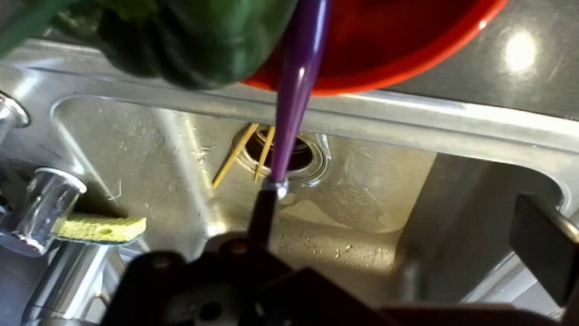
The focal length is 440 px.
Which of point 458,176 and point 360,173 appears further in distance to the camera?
point 360,173

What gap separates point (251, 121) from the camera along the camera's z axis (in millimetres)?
281

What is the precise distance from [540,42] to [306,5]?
11.6cm

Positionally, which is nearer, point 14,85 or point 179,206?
point 14,85

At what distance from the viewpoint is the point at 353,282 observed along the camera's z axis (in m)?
0.720

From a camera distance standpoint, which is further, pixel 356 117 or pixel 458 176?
pixel 458 176

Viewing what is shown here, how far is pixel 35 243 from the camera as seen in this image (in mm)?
374

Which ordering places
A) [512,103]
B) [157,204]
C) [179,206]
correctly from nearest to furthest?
1. [512,103]
2. [157,204]
3. [179,206]

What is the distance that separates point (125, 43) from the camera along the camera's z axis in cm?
12.4

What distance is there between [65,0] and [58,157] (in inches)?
12.67

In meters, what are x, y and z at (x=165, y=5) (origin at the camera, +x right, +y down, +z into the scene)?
(-0.028, -0.036, 0.103)

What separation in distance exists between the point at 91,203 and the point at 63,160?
6.9cm

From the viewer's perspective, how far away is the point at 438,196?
52.5 centimetres

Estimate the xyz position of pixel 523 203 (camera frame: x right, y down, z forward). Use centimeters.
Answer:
(8.2, 1.4, 14.8)

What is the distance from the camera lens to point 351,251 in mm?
724

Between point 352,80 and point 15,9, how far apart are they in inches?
8.00

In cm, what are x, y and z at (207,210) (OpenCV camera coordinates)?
(-12.5, 7.3, 68.2)

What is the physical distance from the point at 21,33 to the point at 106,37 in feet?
0.099

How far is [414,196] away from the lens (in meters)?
0.564

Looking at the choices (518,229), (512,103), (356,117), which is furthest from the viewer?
(356,117)

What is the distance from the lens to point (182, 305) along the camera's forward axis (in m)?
0.104

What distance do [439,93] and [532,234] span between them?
105mm

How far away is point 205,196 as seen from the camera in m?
0.652
